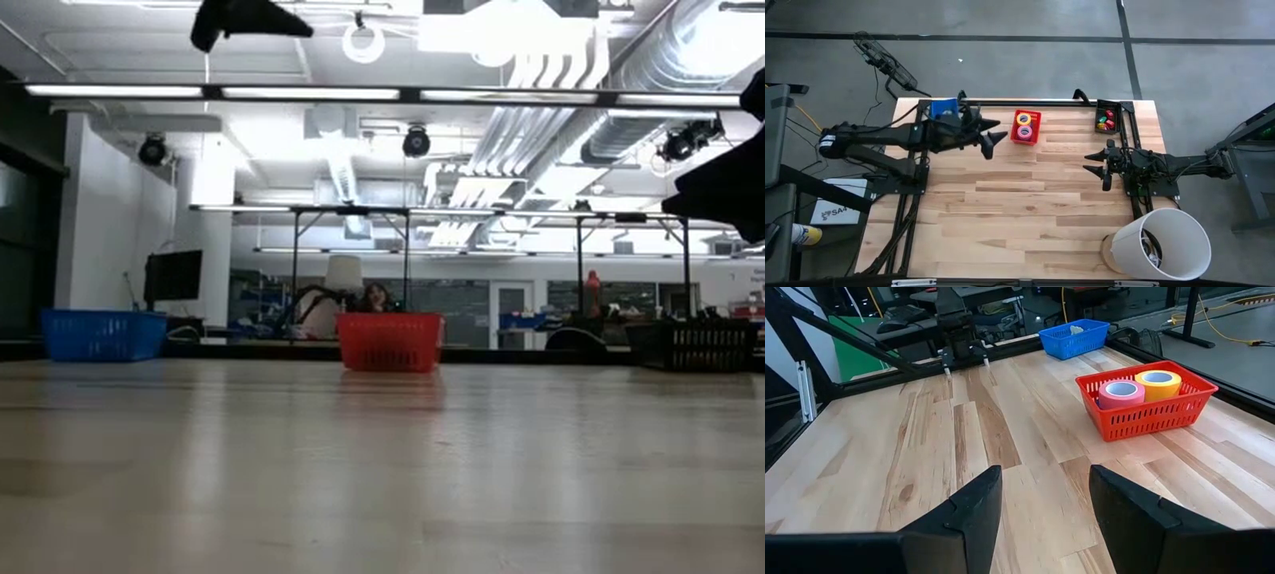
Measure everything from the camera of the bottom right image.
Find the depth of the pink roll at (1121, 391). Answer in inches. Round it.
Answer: 14 in
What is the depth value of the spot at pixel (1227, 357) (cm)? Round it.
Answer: 243 cm
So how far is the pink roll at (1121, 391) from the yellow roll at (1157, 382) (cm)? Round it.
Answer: 6 cm
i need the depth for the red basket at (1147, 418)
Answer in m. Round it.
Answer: 0.33 m
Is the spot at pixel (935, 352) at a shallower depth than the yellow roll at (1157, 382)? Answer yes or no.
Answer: no
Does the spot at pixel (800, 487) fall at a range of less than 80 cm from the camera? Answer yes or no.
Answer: yes
